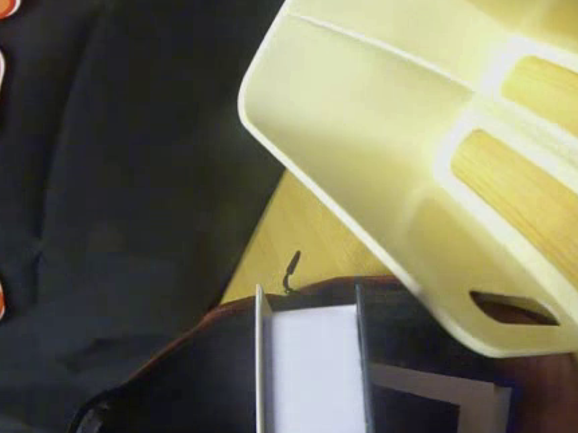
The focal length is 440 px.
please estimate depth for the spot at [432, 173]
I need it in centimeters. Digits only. 33.5
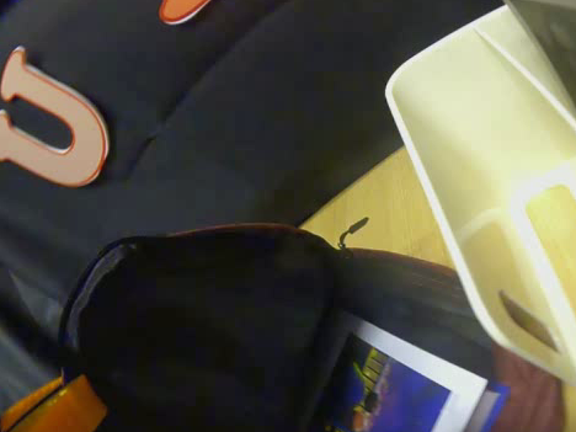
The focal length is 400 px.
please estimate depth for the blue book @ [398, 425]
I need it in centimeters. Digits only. 23.2
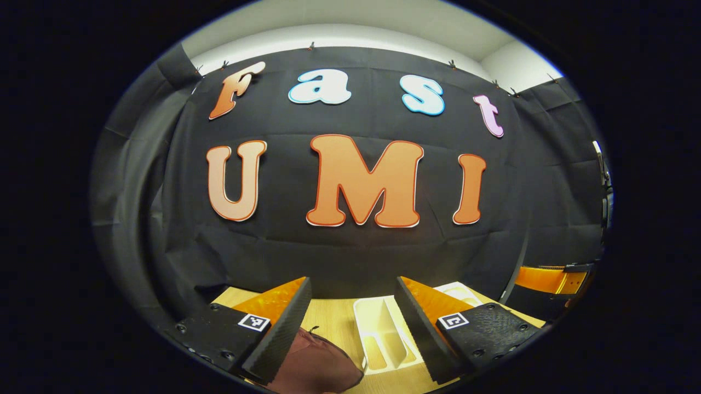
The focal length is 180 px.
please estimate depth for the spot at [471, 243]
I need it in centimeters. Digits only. 62.4
